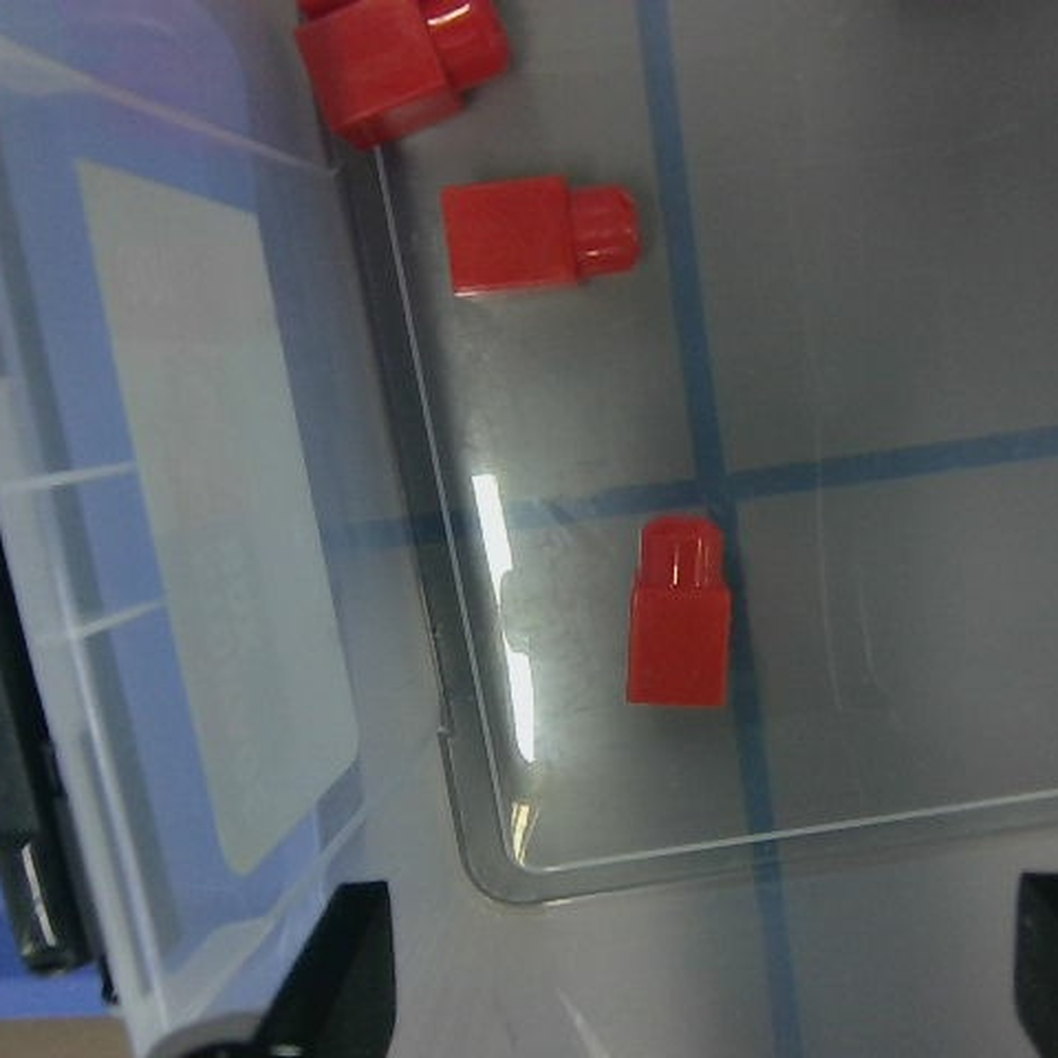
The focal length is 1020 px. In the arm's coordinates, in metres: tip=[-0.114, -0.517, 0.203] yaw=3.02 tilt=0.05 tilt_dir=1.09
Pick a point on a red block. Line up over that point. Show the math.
Red block: at (679, 638)
Where the gripper would land: (668, 638)
Gap right in the image ≈ 0.003 m
Gap up in the image ≈ 0.000 m
Image right, in the arm's axes = (cos(yaw), sin(yaw)) = (cos(3.02), sin(3.02)) = (-0.993, 0.121)
Image up, in the arm's axes = (-sin(yaw), cos(yaw)) = (-0.121, -0.993)
Move = gap right × image right + gap up × image up = 0.003 × (-0.993, 0.121) + 0.000 × (-0.121, -0.993) = (-0.003, 0.000) m
New position = tip + move = (-0.114, -0.517) + (-0.003, 0.000) = (-0.117, -0.517) m
Distance to move = √((-0.003)² + 0.000²) = 0.003 m
Lined up to begin with (within 0.02 m)? 0.003 < 0.02, so yes
